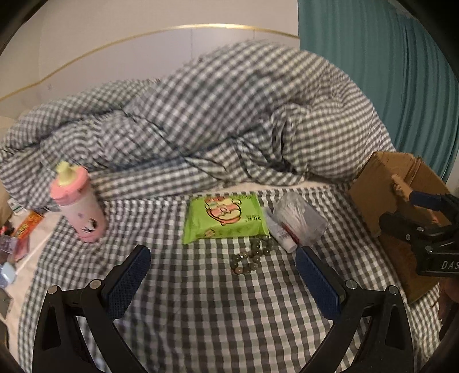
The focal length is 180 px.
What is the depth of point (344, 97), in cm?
34.6
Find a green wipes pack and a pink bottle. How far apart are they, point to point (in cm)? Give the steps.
Green wipes pack: pixel (235, 215), depth ≈ 28.7 cm
Pink bottle: pixel (72, 192), depth ≈ 20.9 cm
Gap across the image ≈ 26.6 cm
Depth gap = 28.7 - 20.9 = 7.8 cm
Distance = √(gap across the image² + depth gap²) = √(26.6² + 7.8²) = 27.7 cm
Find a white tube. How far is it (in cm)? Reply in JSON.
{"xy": [278, 232], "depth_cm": 28.7}
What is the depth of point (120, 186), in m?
0.33
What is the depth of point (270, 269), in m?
0.24
